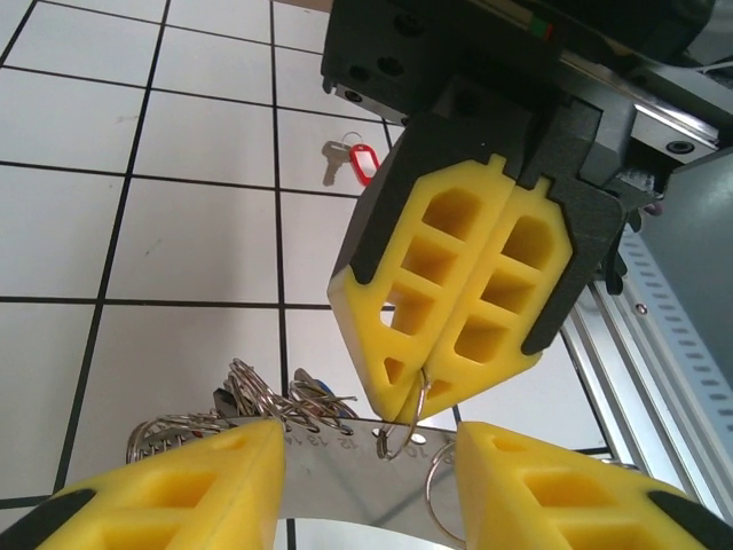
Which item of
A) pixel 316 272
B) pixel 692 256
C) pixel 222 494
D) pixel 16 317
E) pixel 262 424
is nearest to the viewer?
pixel 222 494

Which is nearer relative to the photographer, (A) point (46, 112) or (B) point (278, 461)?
(B) point (278, 461)

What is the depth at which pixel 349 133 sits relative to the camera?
395 mm

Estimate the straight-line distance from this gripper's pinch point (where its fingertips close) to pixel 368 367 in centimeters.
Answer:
1.7

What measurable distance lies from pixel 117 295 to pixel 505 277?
228 millimetres

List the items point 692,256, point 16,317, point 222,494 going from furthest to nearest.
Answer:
1. point 692,256
2. point 16,317
3. point 222,494

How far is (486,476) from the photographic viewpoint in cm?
7.3

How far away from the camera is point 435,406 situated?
10.6 cm

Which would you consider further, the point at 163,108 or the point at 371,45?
the point at 163,108

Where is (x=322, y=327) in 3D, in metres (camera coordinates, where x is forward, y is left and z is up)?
(0.277, 0.026, -0.030)

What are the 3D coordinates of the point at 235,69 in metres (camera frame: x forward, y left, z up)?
(0.405, 0.116, 0.187)

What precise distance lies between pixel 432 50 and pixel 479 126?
0.021m

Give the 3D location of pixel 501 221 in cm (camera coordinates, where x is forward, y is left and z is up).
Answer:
(9.8, -3.0, 1.2)

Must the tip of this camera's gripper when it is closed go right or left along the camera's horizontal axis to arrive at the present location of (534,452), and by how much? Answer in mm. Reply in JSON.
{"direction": "right", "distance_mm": 27}

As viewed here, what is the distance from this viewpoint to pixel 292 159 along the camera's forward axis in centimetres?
35.6

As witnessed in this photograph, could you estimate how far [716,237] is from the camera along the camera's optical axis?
1.486 ft

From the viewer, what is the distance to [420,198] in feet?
0.313

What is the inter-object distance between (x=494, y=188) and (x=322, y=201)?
25.3cm

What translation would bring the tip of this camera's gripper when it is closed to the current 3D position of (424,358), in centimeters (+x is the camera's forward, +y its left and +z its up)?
(0.9, -1.2, 1.6)

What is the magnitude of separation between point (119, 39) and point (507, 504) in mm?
461

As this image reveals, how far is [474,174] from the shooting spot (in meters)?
0.095

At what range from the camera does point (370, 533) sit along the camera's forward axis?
0.713 feet

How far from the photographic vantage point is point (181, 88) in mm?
371

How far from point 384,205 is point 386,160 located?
0.014m

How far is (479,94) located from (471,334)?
0.055 meters

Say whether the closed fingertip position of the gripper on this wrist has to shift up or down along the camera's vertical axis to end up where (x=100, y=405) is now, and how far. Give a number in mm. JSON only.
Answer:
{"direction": "down", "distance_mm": 28}

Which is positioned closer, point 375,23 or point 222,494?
point 222,494
